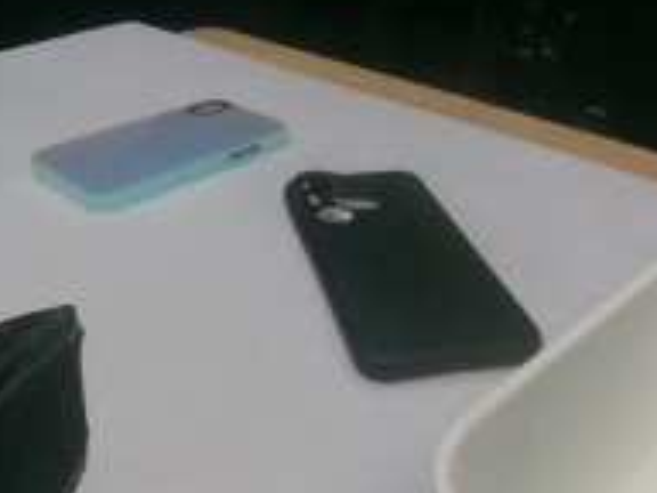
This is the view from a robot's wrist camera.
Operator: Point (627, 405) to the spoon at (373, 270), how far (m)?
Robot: There isn't a spoon in this view.
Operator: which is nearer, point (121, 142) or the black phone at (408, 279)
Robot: the black phone at (408, 279)
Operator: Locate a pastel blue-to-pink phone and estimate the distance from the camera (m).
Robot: (159, 155), 0.430 m
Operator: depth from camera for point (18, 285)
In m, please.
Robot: roughly 0.328 m
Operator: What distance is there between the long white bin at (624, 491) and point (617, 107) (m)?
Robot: roughly 1.879 m
